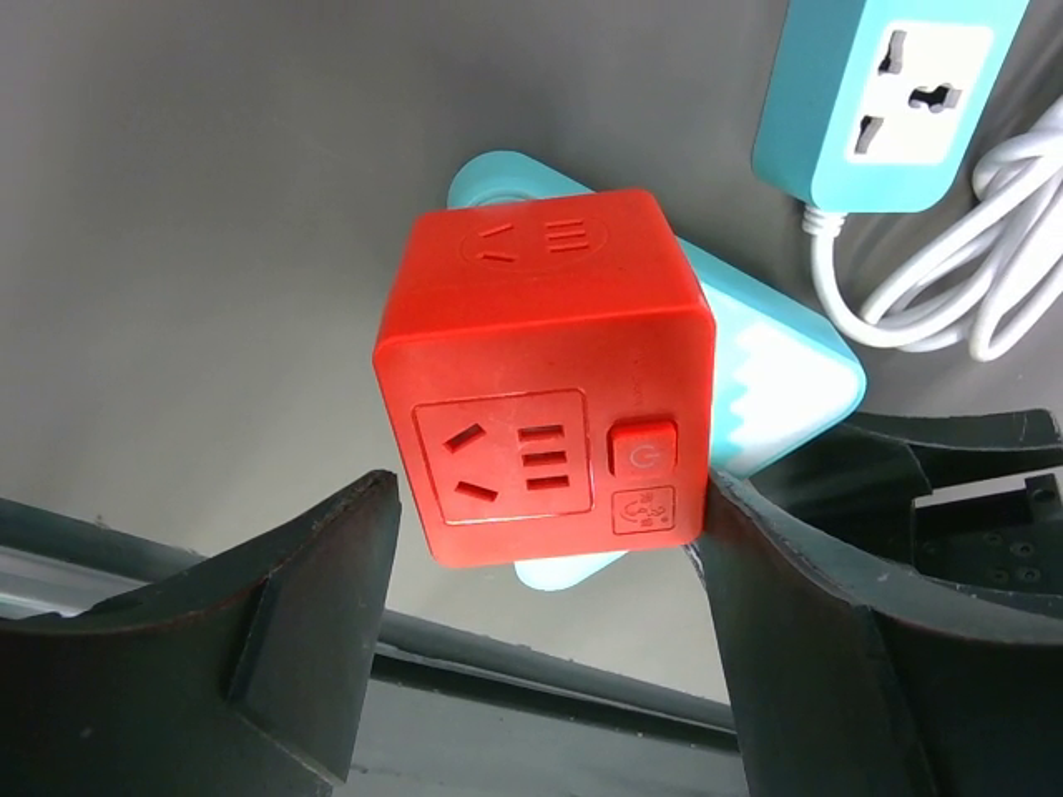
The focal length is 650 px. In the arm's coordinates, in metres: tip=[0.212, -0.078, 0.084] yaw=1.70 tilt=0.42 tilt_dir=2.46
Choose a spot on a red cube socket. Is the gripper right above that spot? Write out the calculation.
Red cube socket: at (543, 352)
Spot straight below the gripper: (544, 483)
Offset right in the image ~ -0.005 m
Offset up in the image ~ 0.046 m
Image right, in the arm's axes = (cos(yaw), sin(yaw)) = (cos(1.70), sin(1.70)) = (-0.129, 0.992)
Image up, in the arm's axes = (-sin(yaw), cos(yaw)) = (-0.992, -0.129)
Move = offset right * image right + offset up * image up = -0.005 * (-0.129, 0.992) + 0.046 * (-0.992, -0.129) = (-0.045, -0.011) m
Goal = tip + move = (0.212, -0.078) + (-0.045, -0.011) = (0.167, -0.089) m
Distance to move = sqrt((-0.045)**2 + (-0.011)**2) = 0.046 m
Lined up (within 0.02 m)? 0.046 >= 0.02, so no
